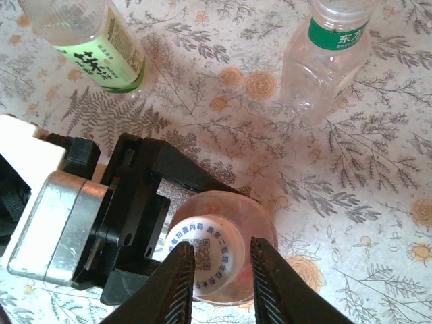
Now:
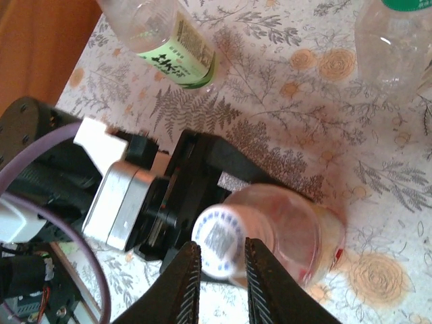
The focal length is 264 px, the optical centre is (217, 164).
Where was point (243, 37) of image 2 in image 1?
[172, 47]
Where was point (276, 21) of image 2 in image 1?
[206, 37]
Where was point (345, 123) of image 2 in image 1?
[269, 139]
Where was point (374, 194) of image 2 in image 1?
[294, 203]
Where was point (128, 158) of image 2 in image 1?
[68, 168]
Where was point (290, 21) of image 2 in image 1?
[219, 39]
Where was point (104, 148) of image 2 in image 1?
[33, 156]
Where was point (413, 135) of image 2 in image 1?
[322, 152]
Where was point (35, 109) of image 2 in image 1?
out of view
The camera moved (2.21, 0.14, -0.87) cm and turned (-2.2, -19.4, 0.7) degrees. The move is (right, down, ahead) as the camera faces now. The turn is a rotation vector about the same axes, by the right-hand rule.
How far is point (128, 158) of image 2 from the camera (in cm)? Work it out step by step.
In image 1: (68, 168)
Lens distortion: small
Corrected for the turn = (68, 168) rotated by (2.2, 19.4, -0.7) degrees = (170, 159)
Parallax in x = 170 - 128 = 42 px
Pixels from centre = 170 - 217 = -47 px
Depth = (focal length * move right - pixels from centre * move ahead) / parallax = (264 * 2.21 - (-47) * (-0.87)) / 42 = (583.44 - 40.89) / 42 = 542.55 / 42 = 12.9 cm
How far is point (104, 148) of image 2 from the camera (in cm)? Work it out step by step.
In image 1: (33, 156)
Lens distortion: small
Corrected for the turn = (33, 156) rotated by (2.2, 19.4, -0.7) degrees = (144, 149)
Parallax in x = 144 - 104 = 40 px
Pixels from centre = 144 - 217 = -73 px
Depth = (focal length * move right - pixels from centre * move ahead) / parallax = (264 * 2.21 - (-73) * (-0.87)) / 40 = (583.44 - 63.51) / 40 = 519.93 / 40 = 13.0 cm
